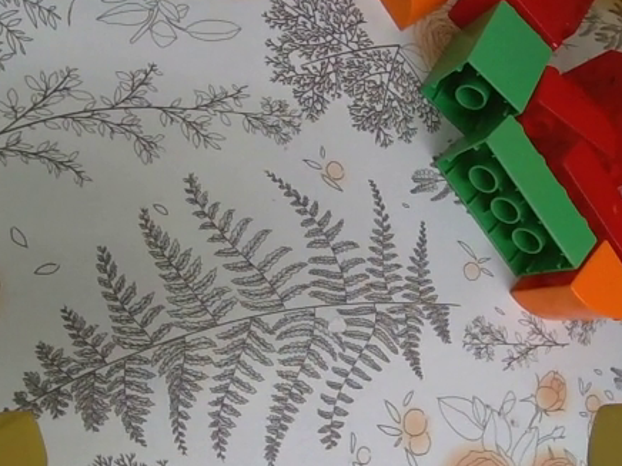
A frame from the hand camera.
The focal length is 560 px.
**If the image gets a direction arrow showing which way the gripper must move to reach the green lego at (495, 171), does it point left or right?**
right

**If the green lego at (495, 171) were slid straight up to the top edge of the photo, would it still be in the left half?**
no

